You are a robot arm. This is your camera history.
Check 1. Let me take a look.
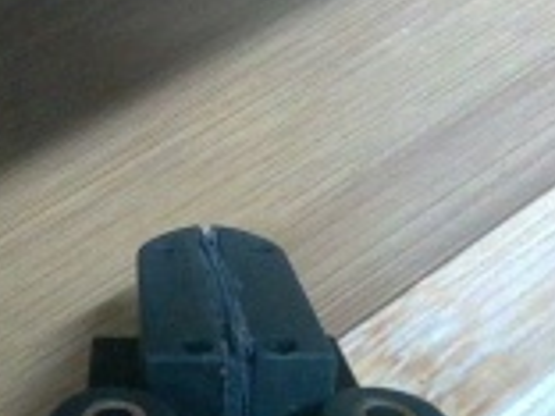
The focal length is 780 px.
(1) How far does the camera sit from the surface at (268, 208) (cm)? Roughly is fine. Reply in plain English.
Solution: Seen from the camera, the surface at (268, 208) lies at a depth of 13 cm.
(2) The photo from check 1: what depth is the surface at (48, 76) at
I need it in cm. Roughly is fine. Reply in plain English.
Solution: The surface at (48, 76) has a depth from the camera of 15 cm.
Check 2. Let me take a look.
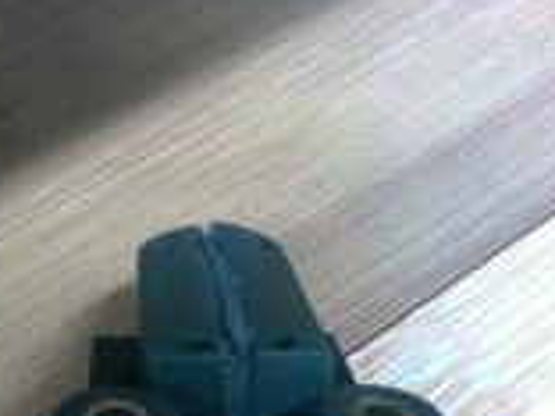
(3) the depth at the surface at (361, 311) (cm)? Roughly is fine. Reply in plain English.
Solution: Looking through the camera, the surface at (361, 311) is about 12 cm away.
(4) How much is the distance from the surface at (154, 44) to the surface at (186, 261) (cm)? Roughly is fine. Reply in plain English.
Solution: The Euclidean distance from the surface at (154, 44) to the surface at (186, 261) measures 7 cm.
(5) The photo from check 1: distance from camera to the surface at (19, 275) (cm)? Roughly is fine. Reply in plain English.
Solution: In camera coordinates, the surface at (19, 275) has a depth of 12 cm.
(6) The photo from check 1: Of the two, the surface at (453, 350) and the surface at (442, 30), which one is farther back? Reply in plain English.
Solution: Between the surface at (442, 30) and the surface at (453, 350), the one that lies farther from the camera is the surface at (442, 30).
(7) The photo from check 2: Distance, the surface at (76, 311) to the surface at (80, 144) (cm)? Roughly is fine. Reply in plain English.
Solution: Between the surface at (76, 311) and the surface at (80, 144), the distance is 3 cm.
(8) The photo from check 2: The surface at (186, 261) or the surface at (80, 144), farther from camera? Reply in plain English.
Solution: Of the two, the surface at (186, 261) and the surface at (80, 144), the farther is the surface at (80, 144).
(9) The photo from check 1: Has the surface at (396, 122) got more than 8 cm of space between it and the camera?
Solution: Yes.
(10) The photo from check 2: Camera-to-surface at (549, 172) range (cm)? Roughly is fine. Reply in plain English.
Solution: The photo places the surface at (549, 172) at a depth of 13 cm.
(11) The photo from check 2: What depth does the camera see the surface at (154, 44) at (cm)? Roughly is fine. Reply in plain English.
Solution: The photo places the surface at (154, 44) at a depth of 15 cm.
